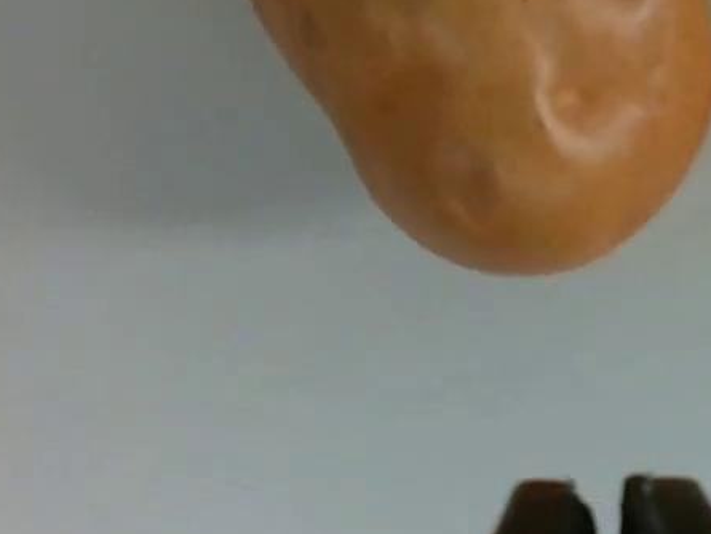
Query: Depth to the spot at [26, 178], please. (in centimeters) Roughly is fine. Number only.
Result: 26
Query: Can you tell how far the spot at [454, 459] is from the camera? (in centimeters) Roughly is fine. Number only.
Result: 26
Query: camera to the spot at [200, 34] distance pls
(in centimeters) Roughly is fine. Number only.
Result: 25
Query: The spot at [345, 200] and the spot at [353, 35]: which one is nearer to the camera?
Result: spot at [353, 35]
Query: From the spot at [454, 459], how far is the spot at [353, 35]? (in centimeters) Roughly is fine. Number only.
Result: 10
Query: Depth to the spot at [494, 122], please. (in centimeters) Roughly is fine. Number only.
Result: 19
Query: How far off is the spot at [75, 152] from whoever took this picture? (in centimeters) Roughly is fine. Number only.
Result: 26
